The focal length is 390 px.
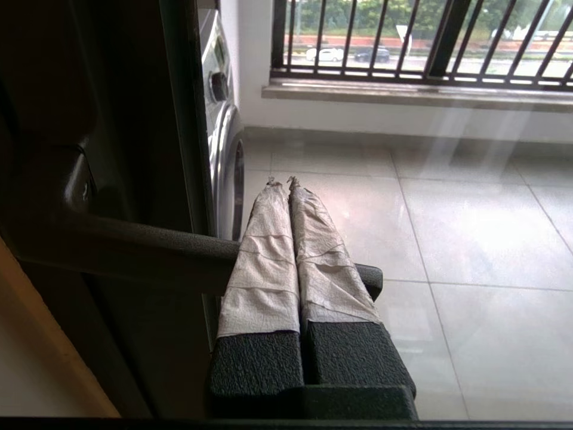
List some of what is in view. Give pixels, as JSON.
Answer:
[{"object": "black latch handle", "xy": [150, 250]}]

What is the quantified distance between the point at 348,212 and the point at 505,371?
2.529 feet

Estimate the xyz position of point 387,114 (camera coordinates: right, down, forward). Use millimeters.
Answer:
(474, -479, 1904)

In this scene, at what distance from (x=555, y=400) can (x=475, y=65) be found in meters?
1.473

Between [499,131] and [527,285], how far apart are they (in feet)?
2.785

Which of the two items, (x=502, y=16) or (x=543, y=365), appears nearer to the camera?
(x=543, y=365)

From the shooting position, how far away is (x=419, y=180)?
5.991 feet

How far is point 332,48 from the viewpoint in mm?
1895

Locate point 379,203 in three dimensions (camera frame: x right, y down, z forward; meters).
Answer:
(0.394, -0.048, 1.710)

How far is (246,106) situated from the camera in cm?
186.8

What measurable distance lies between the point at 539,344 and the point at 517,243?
0.434m

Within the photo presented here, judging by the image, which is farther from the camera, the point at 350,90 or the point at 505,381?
the point at 350,90

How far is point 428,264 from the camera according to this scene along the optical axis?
4.927 ft

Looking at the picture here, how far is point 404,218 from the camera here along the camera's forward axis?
1.655 metres

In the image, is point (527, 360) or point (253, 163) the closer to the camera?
point (527, 360)

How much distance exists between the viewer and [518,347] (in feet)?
4.253

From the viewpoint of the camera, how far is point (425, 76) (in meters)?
1.978

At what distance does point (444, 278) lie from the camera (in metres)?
1.465
